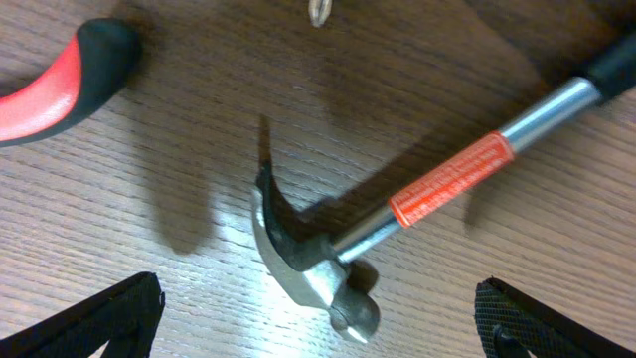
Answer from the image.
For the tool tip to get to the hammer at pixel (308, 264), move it 0.3cm to the left, 0.8cm up and 0.4cm forward.
